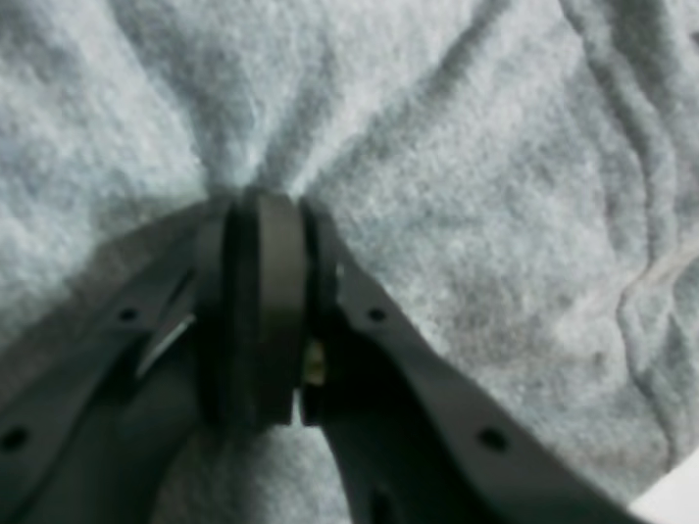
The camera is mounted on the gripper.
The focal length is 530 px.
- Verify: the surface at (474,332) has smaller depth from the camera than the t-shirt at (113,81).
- No
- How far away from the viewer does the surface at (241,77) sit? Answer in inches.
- Around 4.7 inches
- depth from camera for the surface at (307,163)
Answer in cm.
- Around 12.0 centimetres
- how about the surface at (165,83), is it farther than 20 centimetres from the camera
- No
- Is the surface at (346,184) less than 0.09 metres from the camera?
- No
